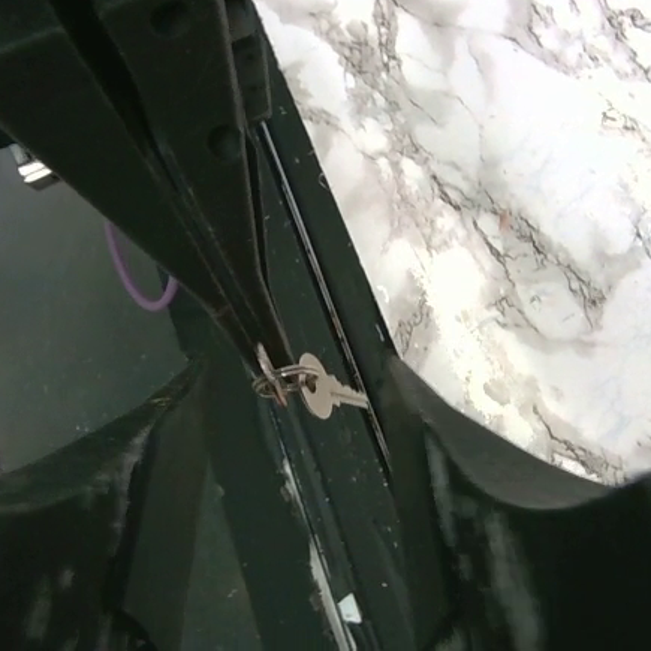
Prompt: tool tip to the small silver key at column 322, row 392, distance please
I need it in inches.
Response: 1.3in

